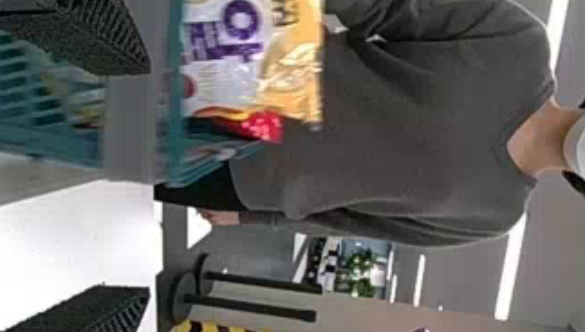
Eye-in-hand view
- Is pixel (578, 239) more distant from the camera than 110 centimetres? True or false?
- true
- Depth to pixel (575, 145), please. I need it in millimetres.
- 601 millimetres or so.
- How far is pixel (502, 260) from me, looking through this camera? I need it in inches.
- Roughly 164.9 inches.
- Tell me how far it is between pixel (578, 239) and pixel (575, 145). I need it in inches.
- approx 111.9 inches
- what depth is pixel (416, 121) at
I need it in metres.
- Looks like 0.657 metres.
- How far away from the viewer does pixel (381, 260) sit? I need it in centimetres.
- The camera is 1267.1 centimetres from pixel (381, 260).
